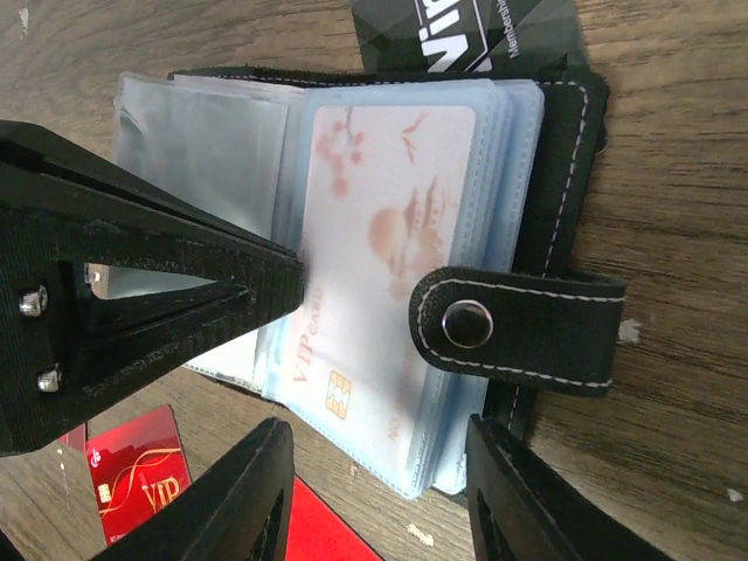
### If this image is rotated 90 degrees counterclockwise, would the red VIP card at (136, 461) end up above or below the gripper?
below

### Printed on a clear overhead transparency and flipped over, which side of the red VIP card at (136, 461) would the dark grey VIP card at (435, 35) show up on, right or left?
left

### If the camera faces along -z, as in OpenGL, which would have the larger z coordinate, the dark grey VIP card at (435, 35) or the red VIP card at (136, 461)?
the dark grey VIP card

